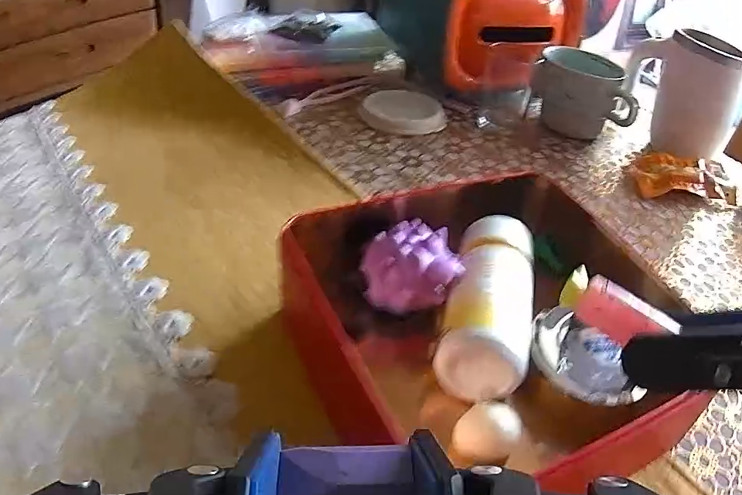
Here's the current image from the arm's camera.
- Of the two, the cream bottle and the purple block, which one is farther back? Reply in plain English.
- The cream bottle is the farther one.
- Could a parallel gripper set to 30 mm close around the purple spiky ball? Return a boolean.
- false
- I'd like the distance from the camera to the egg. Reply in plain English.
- It's 255 mm away.
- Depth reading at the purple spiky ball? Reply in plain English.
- It's roughly 302 mm from the lens.
